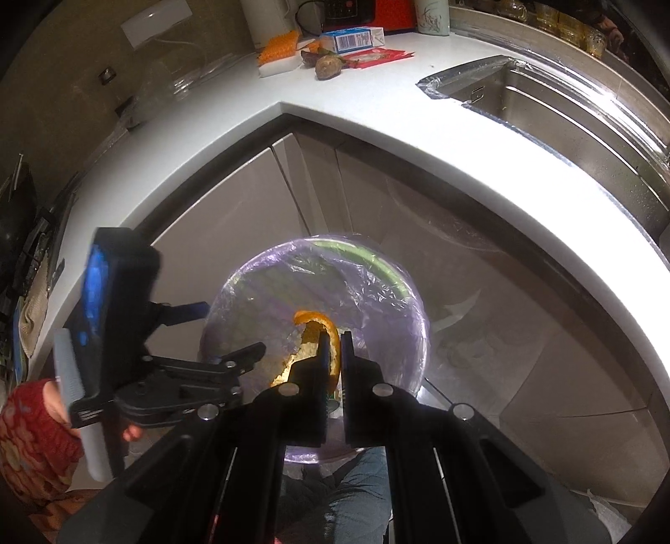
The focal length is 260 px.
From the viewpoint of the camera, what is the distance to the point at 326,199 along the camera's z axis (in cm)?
38.4

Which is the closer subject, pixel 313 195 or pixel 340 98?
pixel 340 98

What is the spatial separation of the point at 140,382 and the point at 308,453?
0.569 feet

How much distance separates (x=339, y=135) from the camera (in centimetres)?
24.1

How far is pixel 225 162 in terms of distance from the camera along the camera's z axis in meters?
0.265

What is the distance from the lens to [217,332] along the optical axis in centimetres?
29.6

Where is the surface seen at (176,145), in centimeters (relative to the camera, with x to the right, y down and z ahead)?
(-20.5, -16.9, 25.9)

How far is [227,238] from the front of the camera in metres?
0.336

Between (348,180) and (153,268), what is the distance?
242 millimetres

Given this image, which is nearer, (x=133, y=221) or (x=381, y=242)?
(x=133, y=221)

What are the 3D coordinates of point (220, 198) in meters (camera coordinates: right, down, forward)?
(-0.142, -0.096, 0.292)

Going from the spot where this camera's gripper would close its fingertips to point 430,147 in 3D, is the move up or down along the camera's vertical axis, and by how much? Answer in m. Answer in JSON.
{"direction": "up", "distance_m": 0.127}

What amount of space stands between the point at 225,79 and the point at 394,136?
19.33 inches

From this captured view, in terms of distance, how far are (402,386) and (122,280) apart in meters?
0.247

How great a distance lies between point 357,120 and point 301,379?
20.2 cm

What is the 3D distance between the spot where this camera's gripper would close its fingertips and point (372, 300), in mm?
160

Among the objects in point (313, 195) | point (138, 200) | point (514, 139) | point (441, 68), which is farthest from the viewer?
point (313, 195)

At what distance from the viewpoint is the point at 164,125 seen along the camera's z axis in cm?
34.4

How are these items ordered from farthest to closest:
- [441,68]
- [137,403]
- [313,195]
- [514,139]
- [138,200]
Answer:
1. [313,195]
2. [441,68]
3. [138,200]
4. [514,139]
5. [137,403]

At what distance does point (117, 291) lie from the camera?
0.086 m

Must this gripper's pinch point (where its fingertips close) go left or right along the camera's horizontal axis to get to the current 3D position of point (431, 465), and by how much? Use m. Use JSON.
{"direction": "right", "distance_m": 0.023}

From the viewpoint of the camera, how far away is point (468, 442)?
0.051 m

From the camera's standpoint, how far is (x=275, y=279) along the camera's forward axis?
344 mm

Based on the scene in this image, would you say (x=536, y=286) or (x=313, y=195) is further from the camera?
(x=313, y=195)

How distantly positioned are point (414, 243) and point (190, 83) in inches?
30.09

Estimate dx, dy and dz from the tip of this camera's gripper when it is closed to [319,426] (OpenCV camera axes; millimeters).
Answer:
(-6, 12, -57)

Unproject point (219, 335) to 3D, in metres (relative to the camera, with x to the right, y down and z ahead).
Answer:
(-0.145, 0.076, 0.297)
